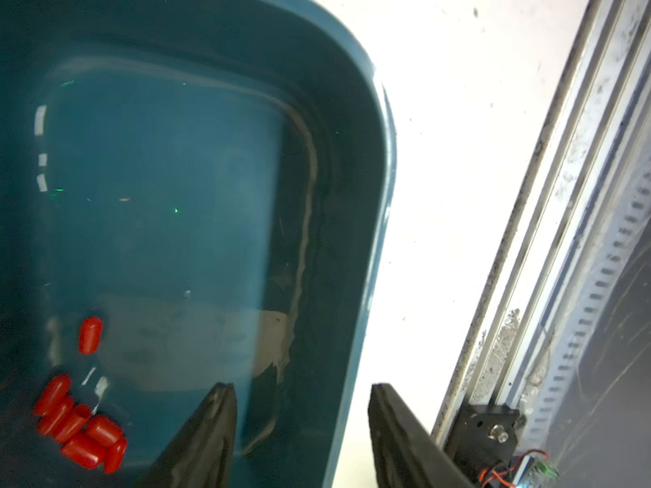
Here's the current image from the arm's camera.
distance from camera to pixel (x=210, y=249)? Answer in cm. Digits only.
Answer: 15.0
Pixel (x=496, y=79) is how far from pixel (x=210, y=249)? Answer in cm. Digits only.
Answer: 20.2
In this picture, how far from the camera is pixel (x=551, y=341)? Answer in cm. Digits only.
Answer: 25.3
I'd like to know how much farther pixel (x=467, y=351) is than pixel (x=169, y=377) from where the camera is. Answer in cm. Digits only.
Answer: 7.5
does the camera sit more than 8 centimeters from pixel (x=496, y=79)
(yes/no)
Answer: Yes
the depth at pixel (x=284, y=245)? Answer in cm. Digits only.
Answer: 16.2
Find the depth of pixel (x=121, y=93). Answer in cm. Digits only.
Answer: 12.0
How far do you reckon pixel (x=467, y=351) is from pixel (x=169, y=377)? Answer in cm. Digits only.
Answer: 22.5
